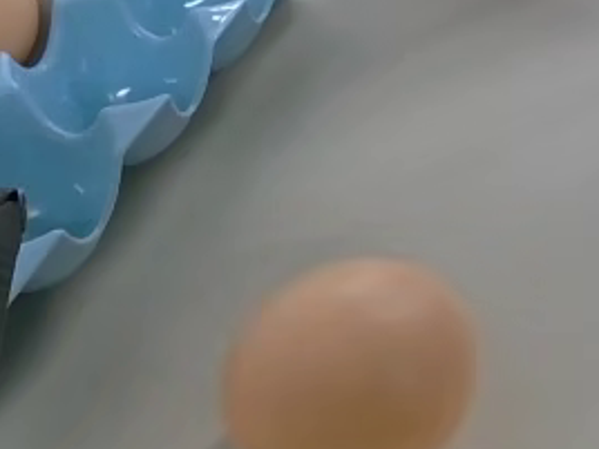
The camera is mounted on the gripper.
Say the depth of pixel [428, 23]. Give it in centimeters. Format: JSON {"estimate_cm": 29.2}
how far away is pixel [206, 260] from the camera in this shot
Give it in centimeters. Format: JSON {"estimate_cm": 22.4}
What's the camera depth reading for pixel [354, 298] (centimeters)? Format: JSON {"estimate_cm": 15.4}
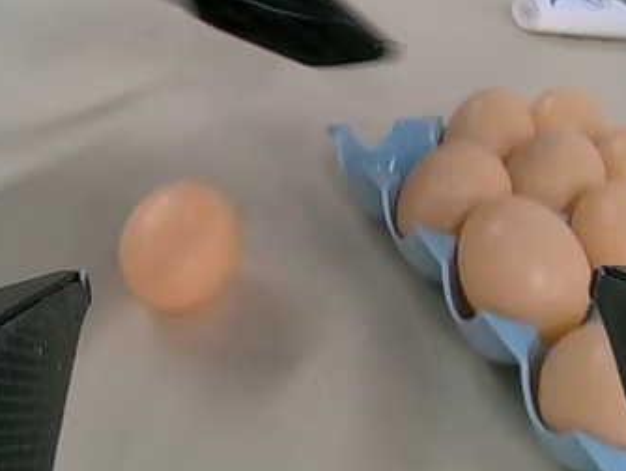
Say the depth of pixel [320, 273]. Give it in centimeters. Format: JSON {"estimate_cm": 29.5}
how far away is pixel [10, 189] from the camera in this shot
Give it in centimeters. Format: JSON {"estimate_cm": 31.6}
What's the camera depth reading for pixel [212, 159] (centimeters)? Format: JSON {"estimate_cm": 35.5}
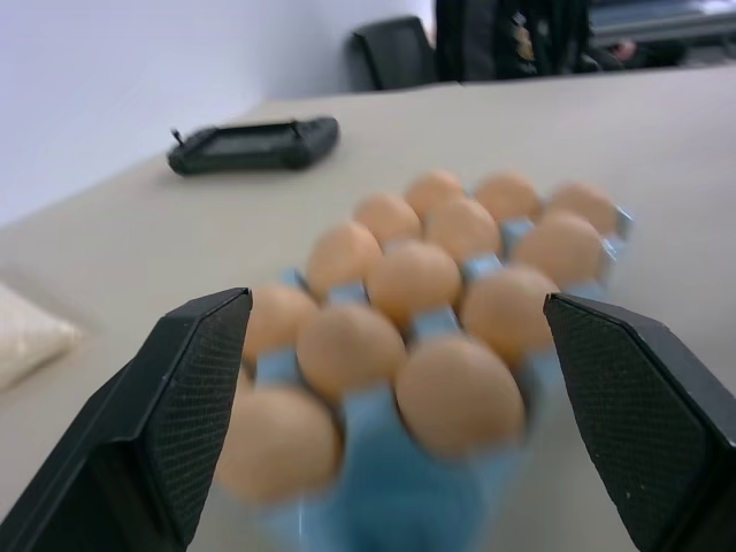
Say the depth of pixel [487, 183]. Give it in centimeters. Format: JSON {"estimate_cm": 26.7}
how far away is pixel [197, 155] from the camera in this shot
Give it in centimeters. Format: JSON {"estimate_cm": 55.2}
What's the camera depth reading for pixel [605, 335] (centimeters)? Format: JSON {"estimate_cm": 7.9}
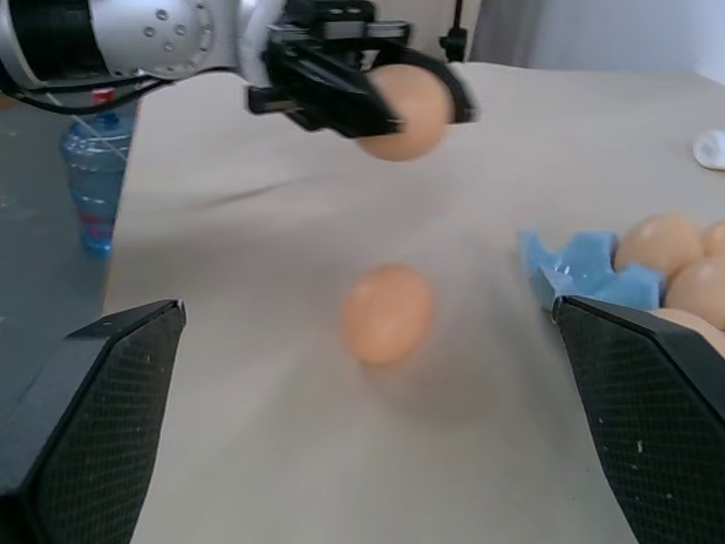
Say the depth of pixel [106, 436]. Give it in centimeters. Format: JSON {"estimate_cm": 6.7}
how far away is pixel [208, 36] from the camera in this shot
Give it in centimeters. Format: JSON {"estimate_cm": 30.1}
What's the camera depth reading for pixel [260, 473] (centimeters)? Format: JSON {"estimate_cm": 19.9}
